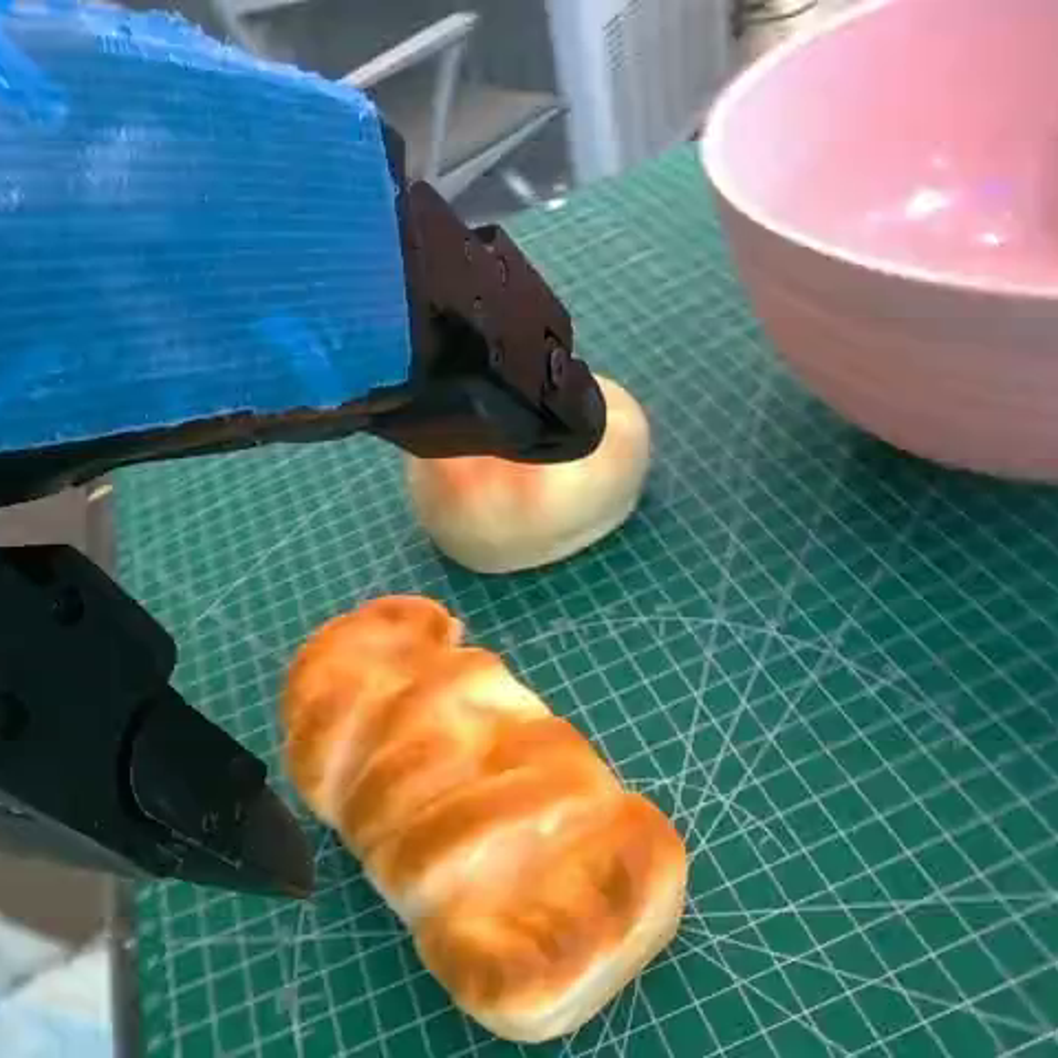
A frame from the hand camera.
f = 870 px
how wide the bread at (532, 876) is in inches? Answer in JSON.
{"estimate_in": 2.2}
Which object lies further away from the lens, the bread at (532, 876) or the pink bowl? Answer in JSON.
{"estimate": "pink bowl"}
